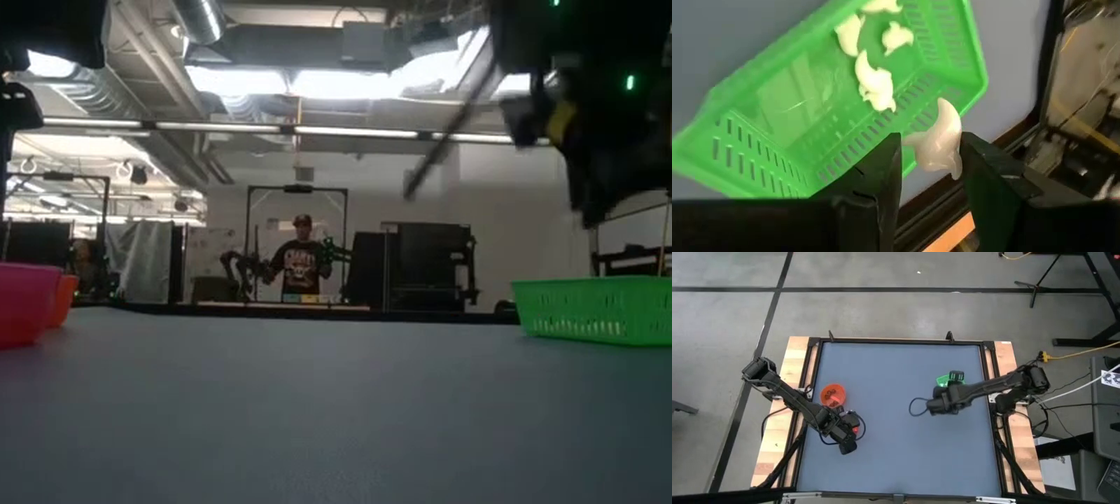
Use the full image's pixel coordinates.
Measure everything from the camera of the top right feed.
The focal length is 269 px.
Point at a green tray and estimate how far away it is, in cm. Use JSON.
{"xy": [767, 131], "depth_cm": 16.7}
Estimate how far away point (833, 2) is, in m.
0.15
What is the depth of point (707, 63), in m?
0.14
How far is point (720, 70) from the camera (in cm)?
14.0
